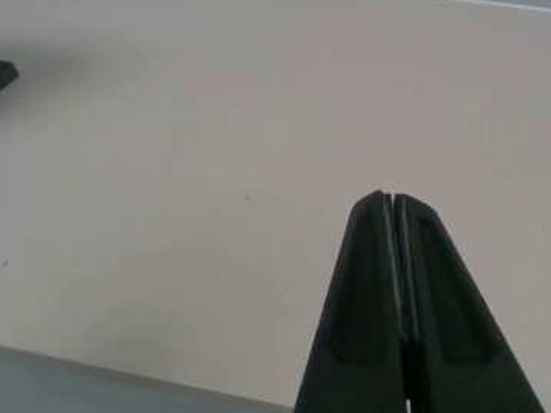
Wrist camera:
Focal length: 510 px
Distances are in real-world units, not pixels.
The distance from the spot at (361, 25) to the spot at (25, 0) is 42 centimeters.
Weighing the spot at (145, 404) against the spot at (361, 25) for camera distance, the nearer is the spot at (145, 404).
The 3D distance between the spot at (202, 33) and the spot at (2, 327) comes to 37 centimeters.
The camera sees the spot at (202, 33) at a depth of 60 centimeters.
From where the picture was taken, the spot at (82, 139) is about 48 centimeters away.
Measured in 3D, the distance from the spot at (82, 139) to the spot at (74, 219) is 10 centimeters.
